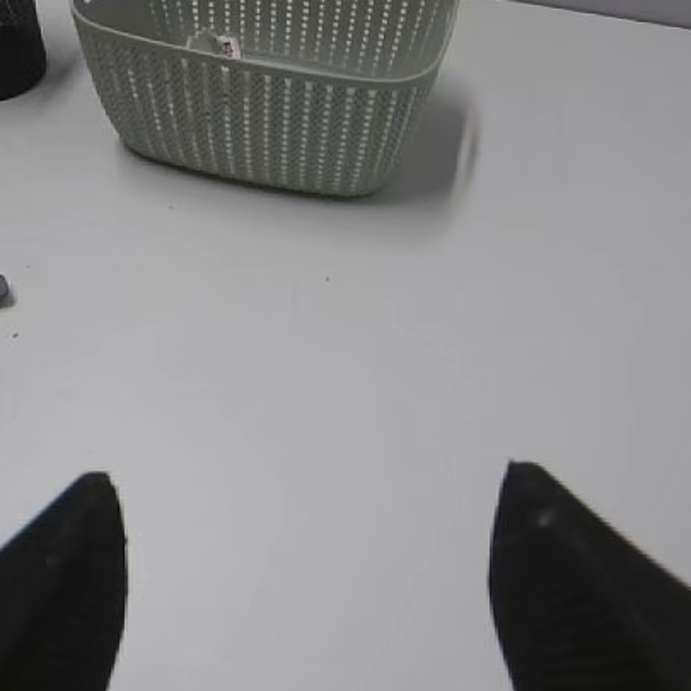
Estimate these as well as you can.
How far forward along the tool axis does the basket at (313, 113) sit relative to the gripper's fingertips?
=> about 0.363 meters
